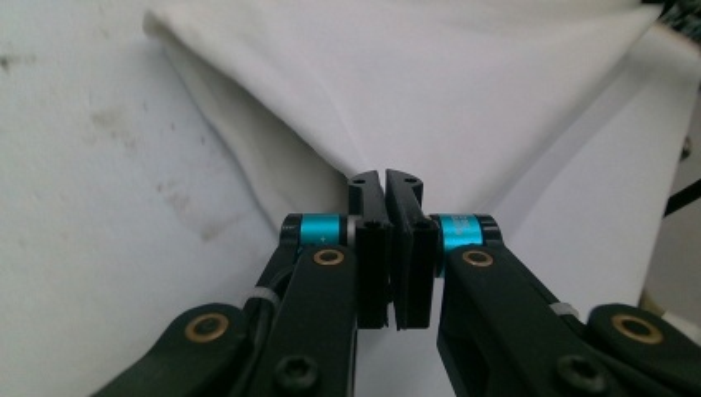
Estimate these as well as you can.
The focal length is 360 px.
> Camera-to-surface at (167, 153) range?
0.143 m.
> The surface at (157, 310) and the surface at (429, 176): which is further from the camera?
The surface at (429, 176).
> Let me know the depth of the surface at (414, 349).
0.122 m.
> Judging from the image, how far is the surface at (167, 153) from the surface at (366, 37)?
0.131 m.
> Looking at this photo, is the surface at (366, 37) or the surface at (73, 267) farther from where the picture was taken?
The surface at (366, 37).
> Distance from the surface at (73, 267) to the surface at (157, 310)?
0.030 m.
